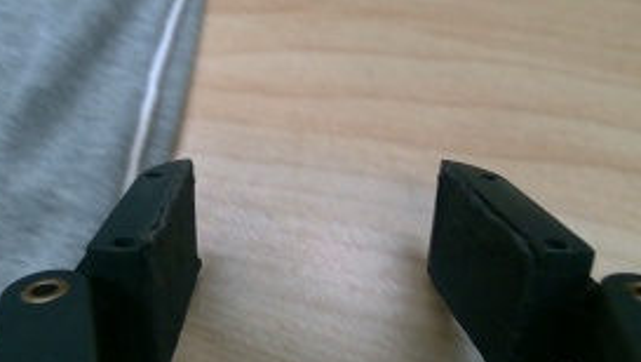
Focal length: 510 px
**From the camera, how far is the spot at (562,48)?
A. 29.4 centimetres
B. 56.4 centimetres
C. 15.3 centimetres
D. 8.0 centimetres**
C

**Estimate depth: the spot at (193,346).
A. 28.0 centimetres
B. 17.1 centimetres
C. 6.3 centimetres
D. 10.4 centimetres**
D

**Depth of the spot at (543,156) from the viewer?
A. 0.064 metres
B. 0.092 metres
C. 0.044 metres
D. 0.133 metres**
D

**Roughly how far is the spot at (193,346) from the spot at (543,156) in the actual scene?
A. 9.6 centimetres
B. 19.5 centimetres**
A

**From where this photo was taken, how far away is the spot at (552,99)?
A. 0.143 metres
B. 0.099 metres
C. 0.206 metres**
A

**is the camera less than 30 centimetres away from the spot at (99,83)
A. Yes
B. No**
A

